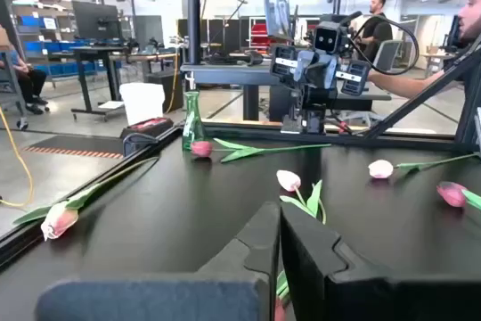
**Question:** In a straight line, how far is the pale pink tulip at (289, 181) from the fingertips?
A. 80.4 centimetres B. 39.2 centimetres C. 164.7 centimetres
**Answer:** B

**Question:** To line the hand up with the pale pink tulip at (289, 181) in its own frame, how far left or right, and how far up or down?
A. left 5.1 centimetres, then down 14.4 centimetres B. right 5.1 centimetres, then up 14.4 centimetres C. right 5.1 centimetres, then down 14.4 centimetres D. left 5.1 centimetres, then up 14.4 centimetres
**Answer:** C

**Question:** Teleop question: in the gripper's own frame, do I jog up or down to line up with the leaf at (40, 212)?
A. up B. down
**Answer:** B

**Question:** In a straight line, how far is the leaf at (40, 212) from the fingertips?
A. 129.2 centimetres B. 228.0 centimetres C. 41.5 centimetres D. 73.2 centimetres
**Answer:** C

